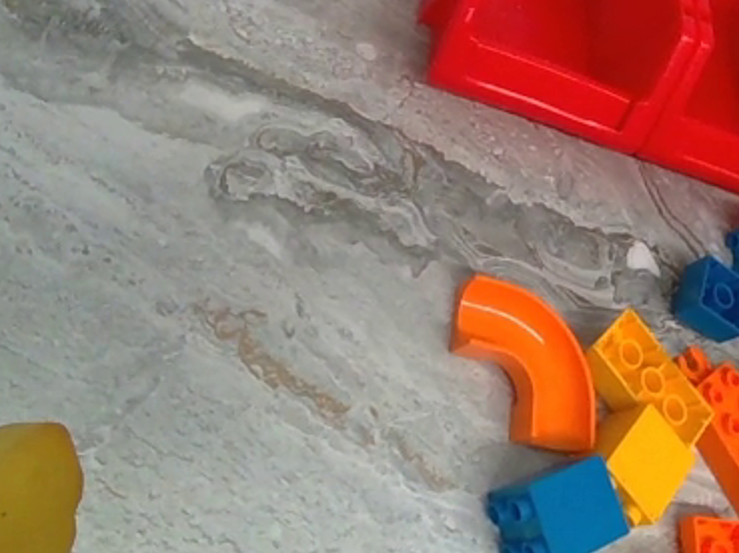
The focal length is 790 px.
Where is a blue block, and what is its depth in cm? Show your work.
Location: (555, 517)
Endpoints: (501, 539), (616, 497)
Size in pixels = sqrt((616 - 501)^2 + (539 - 497)^2) = 122 px
Real size ≈ 4.8 cm
Distance from the camera = focal length * real size / size in pixels = 790 * 4.8 / 122 = 31.1 cm
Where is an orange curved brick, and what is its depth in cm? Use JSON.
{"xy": [507, 327], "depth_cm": 34.1}
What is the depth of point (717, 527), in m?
0.356
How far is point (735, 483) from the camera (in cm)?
36.7
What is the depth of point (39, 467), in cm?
8.6
